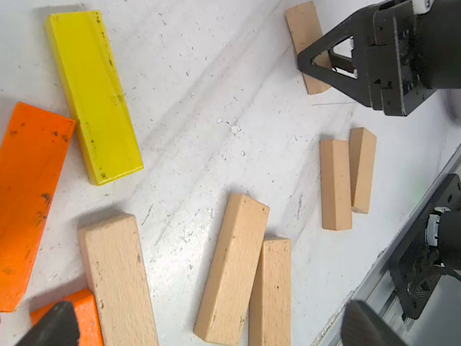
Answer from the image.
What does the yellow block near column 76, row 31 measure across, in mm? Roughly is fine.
Approx. 30 millimetres.
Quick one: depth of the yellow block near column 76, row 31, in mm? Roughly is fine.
Approx. 184 millimetres.
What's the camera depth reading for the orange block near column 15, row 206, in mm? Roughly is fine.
Approx. 160 millimetres.
